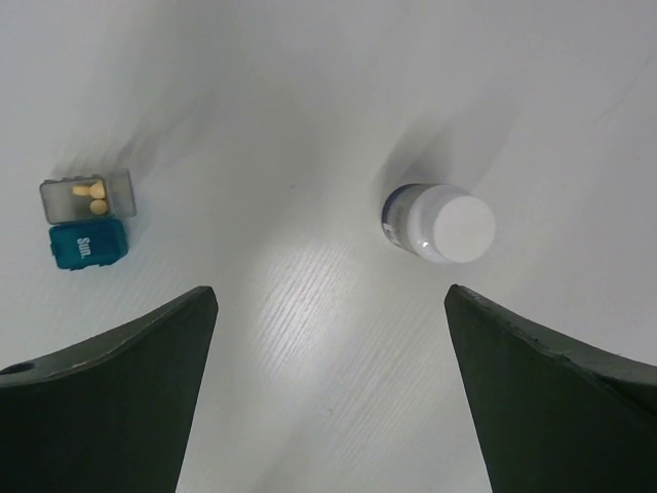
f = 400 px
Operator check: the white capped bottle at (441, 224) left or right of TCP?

Right, I think.

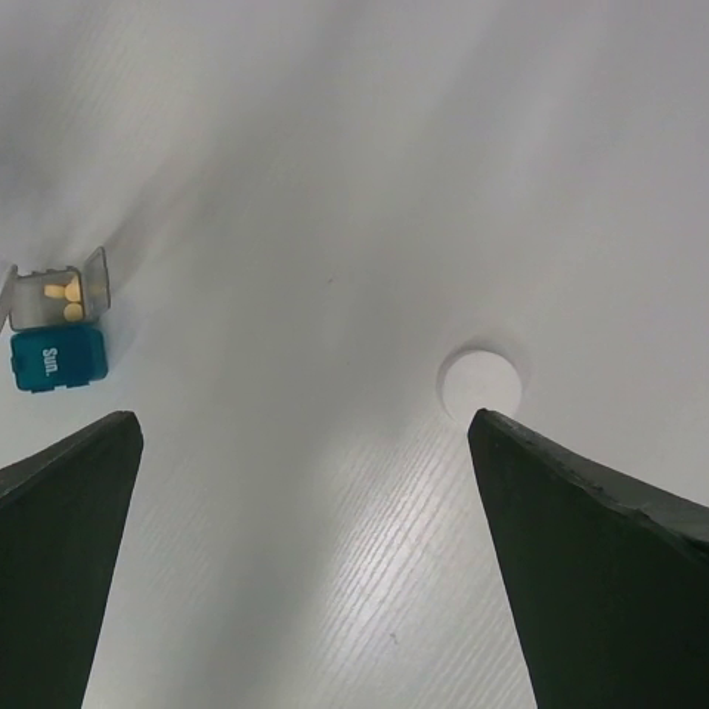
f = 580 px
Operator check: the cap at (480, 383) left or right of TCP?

Right, I think.

